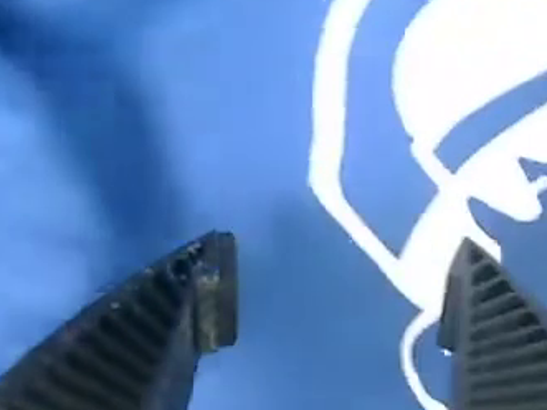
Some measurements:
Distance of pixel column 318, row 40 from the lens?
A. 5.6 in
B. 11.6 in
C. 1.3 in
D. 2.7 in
A.
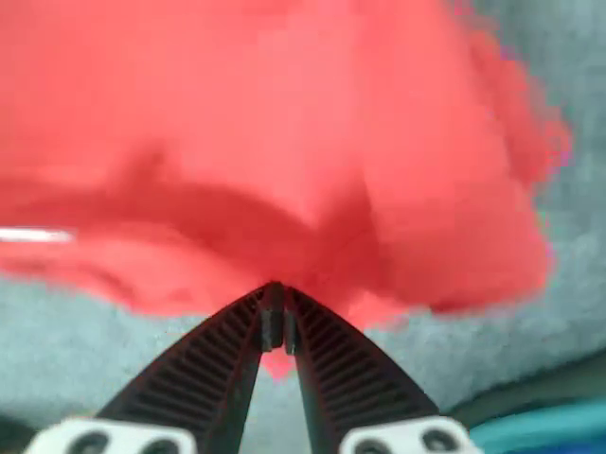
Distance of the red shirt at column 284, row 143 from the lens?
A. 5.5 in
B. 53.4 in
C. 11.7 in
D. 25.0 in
A.
